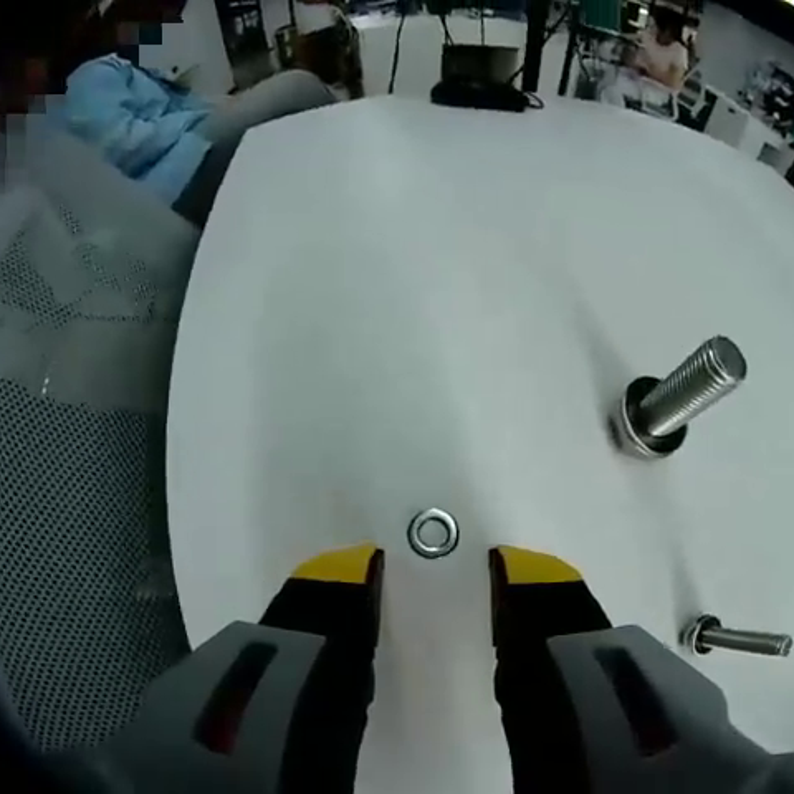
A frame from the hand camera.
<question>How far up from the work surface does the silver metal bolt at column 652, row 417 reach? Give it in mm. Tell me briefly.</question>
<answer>It's 66 mm tall.</answer>
